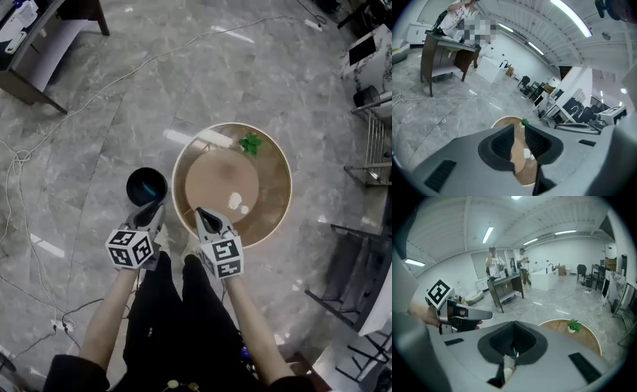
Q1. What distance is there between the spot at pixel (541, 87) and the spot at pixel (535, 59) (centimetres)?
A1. 279cm

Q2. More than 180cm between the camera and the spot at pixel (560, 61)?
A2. yes

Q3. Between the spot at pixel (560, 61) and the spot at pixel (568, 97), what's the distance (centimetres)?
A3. 262cm

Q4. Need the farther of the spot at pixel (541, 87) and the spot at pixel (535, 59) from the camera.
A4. the spot at pixel (535, 59)

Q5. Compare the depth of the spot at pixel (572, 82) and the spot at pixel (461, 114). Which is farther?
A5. the spot at pixel (572, 82)

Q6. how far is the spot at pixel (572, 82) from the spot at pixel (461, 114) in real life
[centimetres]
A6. 292cm

